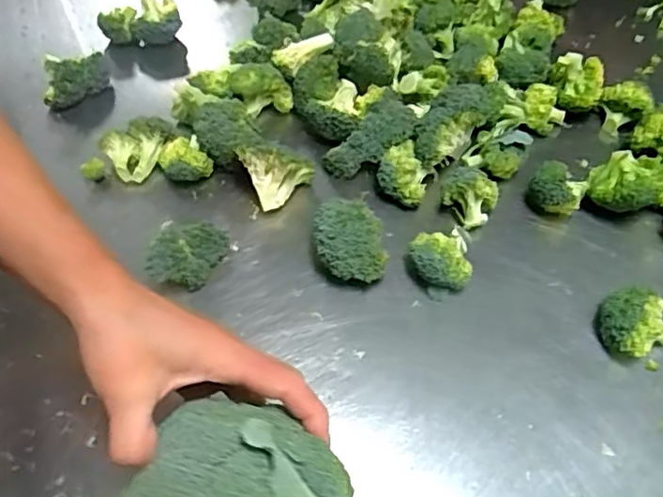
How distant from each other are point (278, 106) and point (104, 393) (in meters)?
0.37

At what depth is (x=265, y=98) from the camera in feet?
1.97

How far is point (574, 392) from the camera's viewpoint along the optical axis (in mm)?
451

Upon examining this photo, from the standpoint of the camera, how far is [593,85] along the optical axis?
1.962 feet

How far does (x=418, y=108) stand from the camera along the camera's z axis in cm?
61.0

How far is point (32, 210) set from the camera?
0.33 m

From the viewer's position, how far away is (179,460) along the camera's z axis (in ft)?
0.98

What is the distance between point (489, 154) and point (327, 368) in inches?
9.74

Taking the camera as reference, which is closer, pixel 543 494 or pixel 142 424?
pixel 142 424

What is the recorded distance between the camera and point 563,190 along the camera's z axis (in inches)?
20.42

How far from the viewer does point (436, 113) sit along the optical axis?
1.752 ft

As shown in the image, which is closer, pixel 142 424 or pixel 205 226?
pixel 142 424

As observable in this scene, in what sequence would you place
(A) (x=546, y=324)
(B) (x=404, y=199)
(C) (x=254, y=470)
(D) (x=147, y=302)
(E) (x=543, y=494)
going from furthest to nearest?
(B) (x=404, y=199), (A) (x=546, y=324), (E) (x=543, y=494), (D) (x=147, y=302), (C) (x=254, y=470)

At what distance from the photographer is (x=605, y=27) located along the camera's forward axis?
2.322ft

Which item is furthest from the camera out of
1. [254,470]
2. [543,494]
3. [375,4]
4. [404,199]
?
[375,4]

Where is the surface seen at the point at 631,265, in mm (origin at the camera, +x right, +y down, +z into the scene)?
(260, 15, 520)

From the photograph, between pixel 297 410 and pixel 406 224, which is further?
pixel 406 224

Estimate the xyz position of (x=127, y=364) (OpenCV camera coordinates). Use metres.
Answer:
(-0.103, 0.058, 0.313)

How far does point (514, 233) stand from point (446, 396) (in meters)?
0.17

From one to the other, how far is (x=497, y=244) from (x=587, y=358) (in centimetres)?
12.1

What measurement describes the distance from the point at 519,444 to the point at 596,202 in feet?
0.79

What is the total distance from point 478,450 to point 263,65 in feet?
1.30

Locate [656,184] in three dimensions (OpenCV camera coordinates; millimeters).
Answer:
(278, -55, 511)
